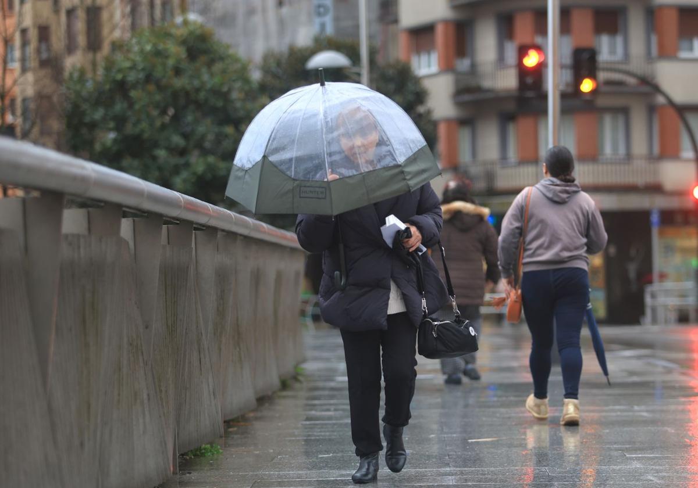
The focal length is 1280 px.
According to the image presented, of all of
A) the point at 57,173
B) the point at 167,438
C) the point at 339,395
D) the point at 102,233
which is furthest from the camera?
the point at 339,395

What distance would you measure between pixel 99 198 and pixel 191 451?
275cm

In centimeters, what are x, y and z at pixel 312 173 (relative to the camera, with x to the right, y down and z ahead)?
(-18, -34, 621)

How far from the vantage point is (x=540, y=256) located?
8633mm

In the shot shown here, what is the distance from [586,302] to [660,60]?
3318cm

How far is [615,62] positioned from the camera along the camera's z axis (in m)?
40.2

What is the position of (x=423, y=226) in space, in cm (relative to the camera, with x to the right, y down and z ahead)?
(37, -9, 636)

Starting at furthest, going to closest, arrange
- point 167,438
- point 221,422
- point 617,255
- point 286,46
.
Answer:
point 286,46 > point 617,255 > point 221,422 > point 167,438

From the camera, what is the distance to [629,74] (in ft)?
81.9

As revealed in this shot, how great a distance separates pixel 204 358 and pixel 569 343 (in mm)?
2632

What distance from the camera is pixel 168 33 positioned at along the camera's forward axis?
32938 millimetres

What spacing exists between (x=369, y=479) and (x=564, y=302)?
9.14 feet

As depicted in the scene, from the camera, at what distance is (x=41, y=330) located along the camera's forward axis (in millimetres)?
4414

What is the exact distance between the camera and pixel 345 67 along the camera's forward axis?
33.0 metres

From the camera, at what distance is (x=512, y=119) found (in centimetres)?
4103

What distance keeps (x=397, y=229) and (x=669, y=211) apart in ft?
117

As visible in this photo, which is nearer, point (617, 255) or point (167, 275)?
point (167, 275)

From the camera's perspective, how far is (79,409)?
189 inches

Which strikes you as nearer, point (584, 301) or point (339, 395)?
point (584, 301)

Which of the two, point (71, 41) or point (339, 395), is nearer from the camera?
point (339, 395)

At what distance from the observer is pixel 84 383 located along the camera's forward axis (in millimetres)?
4863

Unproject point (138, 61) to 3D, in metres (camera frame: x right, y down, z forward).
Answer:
(-5.23, -4.55, 31.88)

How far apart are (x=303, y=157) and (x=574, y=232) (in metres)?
2.98
